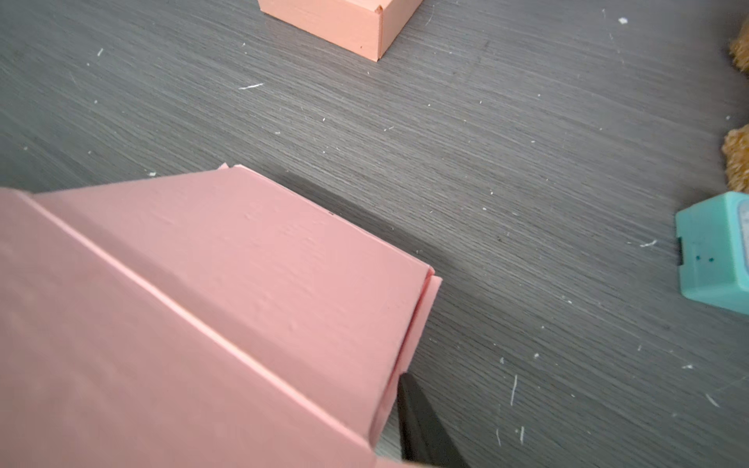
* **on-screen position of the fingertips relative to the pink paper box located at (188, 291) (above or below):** below
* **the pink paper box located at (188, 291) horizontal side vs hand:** left
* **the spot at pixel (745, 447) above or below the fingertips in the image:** below
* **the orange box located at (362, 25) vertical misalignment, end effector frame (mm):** 139 up
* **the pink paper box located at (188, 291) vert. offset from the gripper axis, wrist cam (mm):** 34 up
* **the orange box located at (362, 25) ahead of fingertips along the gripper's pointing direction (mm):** 221
